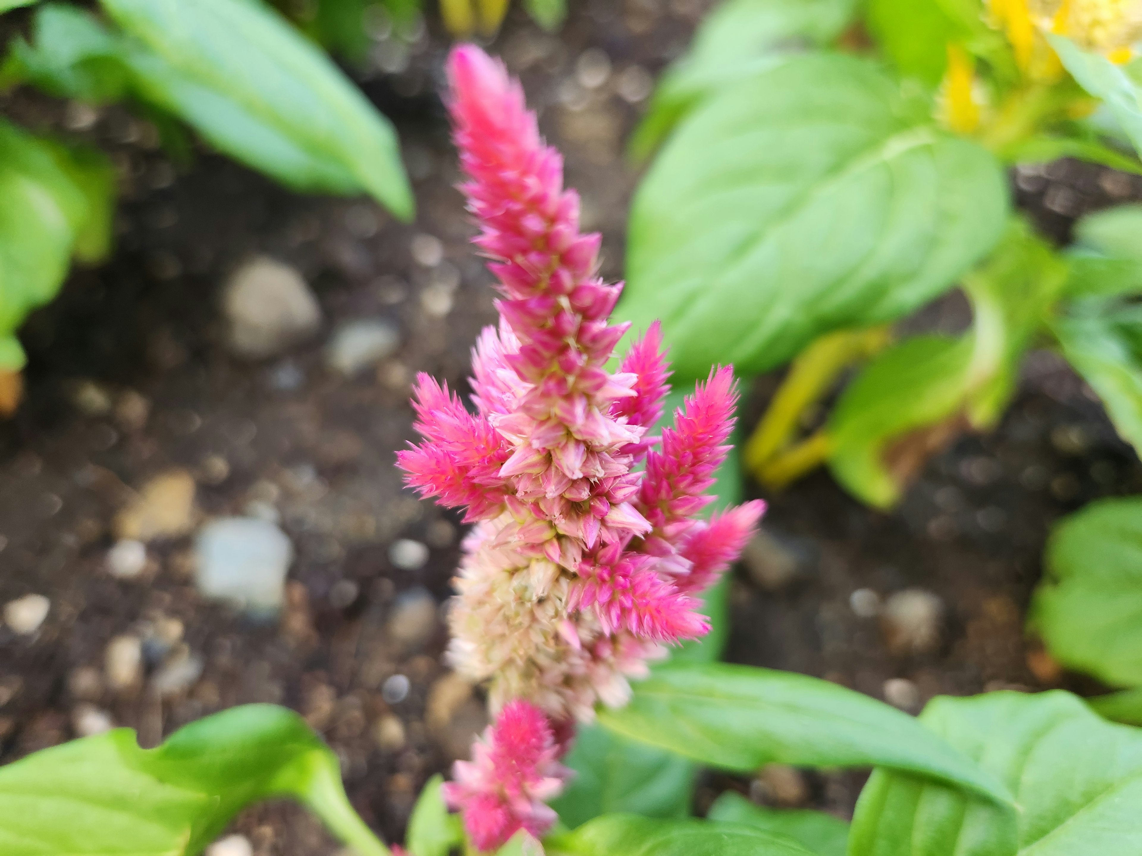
Grasp planning: width of the gray rock at (243, 563)? No need to be exact. Don't use digits.
twenty-three millimetres
Estimate the true distance between the broad leaf at (784, 725) and the gray rock at (243, 563). No need to be exact. Don't use digits.
one hundred twenty-five millimetres
